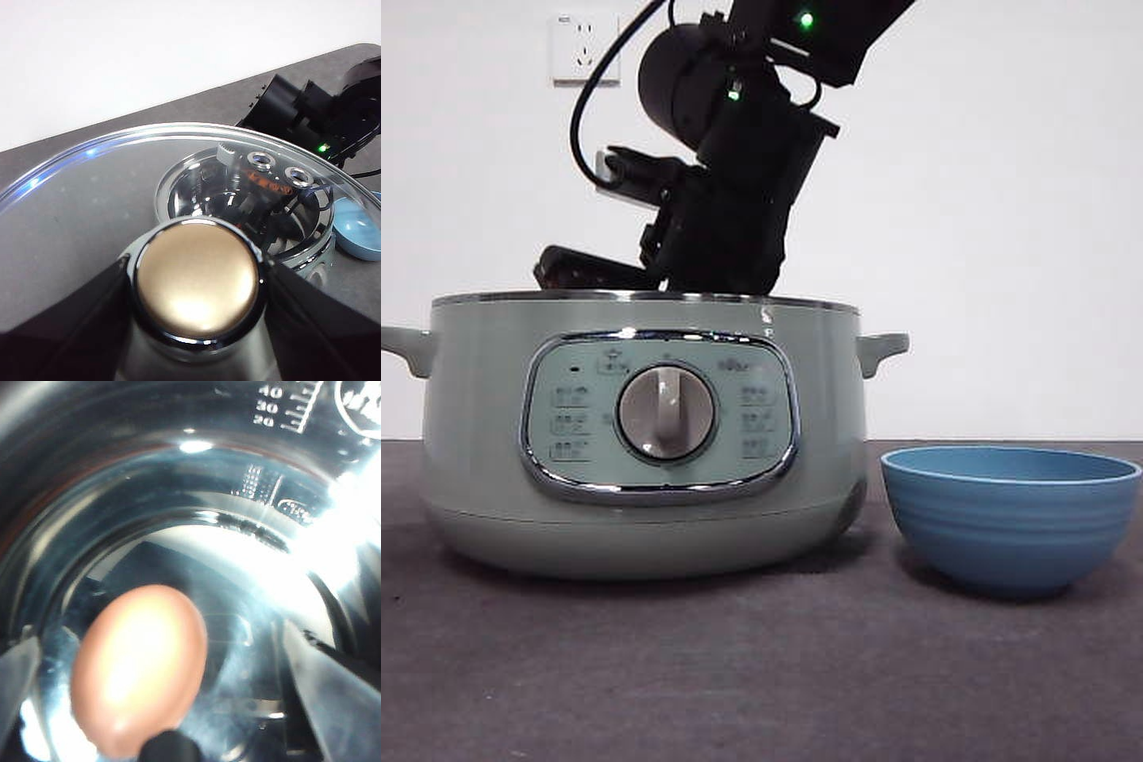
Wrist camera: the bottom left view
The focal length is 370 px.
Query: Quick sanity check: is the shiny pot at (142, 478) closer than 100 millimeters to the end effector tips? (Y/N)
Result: Y.
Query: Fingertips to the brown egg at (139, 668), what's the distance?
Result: 28 millimeters.
